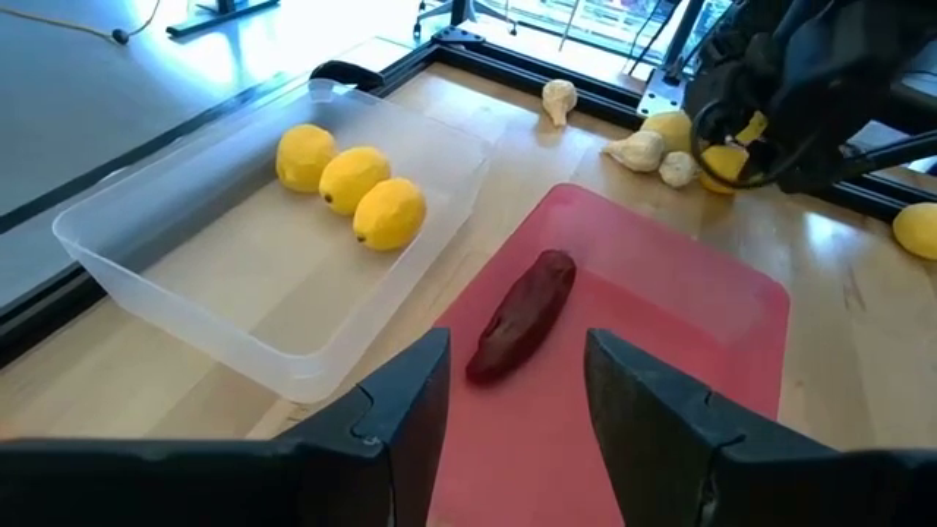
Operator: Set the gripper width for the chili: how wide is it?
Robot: 4.0 centimetres
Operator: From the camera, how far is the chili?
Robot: 32.5 centimetres
